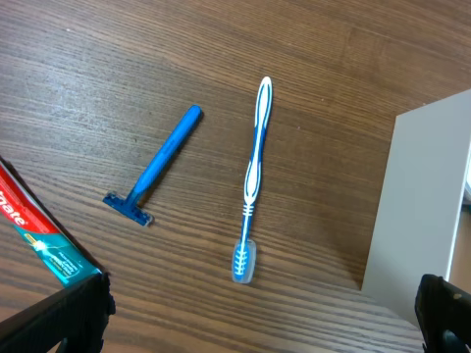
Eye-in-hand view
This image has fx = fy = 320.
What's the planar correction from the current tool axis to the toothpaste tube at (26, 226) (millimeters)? It's 185 millimeters to the left and 69 millimeters down in the gripper's frame.
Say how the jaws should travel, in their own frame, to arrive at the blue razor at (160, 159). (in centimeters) The fingertips will meet the blue razor at (160, 159) after a gripper-frame move of 8.7 centimeters to the left, 3.1 centimeters down and 17.5 centimeters forward.
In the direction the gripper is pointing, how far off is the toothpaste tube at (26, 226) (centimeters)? I'd say 13.2 centimeters.
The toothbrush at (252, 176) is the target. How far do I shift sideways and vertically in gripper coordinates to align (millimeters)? To line the gripper up with the toothbrush at (252, 176) in its own frame, it should move 11 millimeters to the left and 54 millimeters down.
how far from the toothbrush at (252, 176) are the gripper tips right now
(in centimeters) 19.5 centimeters in a straight line.
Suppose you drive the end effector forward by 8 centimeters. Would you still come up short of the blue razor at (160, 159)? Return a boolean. True
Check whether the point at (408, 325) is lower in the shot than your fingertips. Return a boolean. True.
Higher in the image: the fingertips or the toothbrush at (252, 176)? The toothbrush at (252, 176) is higher in the image.
